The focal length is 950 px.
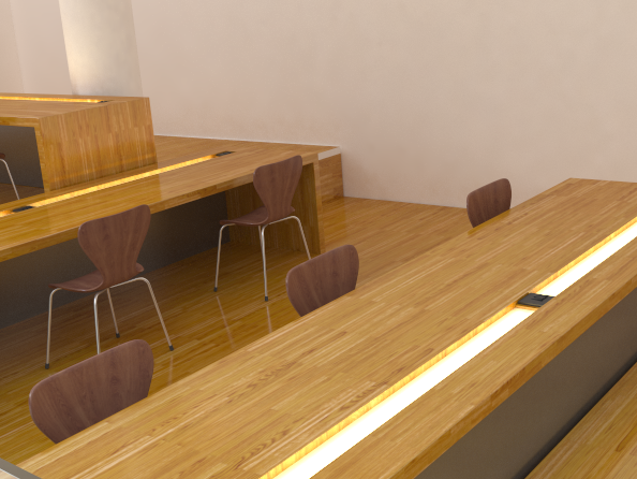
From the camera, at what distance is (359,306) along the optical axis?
294 cm

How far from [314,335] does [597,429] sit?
0.86 meters

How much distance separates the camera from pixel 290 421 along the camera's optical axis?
2.22 metres

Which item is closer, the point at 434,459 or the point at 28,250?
the point at 434,459

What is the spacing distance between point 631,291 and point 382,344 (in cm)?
92

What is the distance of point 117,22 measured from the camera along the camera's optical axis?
5.81 metres

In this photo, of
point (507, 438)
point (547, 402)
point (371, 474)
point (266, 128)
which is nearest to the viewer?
point (371, 474)

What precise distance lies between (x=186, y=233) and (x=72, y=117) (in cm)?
104

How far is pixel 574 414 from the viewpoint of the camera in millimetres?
2760

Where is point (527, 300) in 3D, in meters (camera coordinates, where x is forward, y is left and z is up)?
(2.90, -0.64, -0.19)

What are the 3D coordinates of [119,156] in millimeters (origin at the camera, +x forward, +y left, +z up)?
(5383, 1110, 465)

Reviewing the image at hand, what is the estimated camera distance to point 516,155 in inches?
242

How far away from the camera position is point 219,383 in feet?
8.08

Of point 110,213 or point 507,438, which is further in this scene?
point 110,213

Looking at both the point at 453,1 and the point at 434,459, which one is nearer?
the point at 434,459

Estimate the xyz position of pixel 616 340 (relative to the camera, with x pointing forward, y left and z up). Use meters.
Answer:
(2.98, -0.95, -0.32)

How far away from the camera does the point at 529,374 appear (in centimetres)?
244

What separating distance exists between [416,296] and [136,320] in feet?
7.16

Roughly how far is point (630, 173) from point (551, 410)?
3.44 metres

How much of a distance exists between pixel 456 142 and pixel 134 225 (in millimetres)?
2916

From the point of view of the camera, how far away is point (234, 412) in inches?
90.2

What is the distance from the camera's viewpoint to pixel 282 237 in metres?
5.82

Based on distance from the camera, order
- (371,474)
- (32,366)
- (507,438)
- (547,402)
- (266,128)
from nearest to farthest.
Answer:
(371,474), (507,438), (547,402), (32,366), (266,128)
